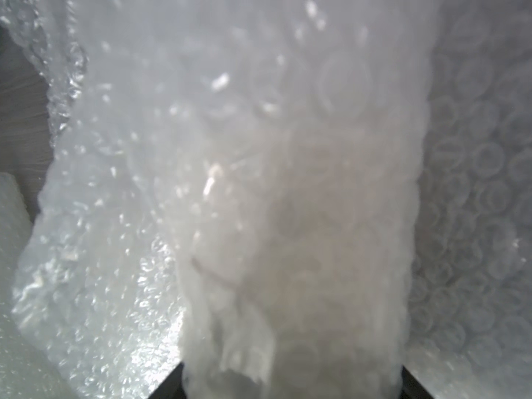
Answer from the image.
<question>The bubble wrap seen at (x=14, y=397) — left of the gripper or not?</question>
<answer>Yes.</answer>
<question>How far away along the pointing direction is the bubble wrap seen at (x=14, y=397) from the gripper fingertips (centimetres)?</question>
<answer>6.7 centimetres.</answer>
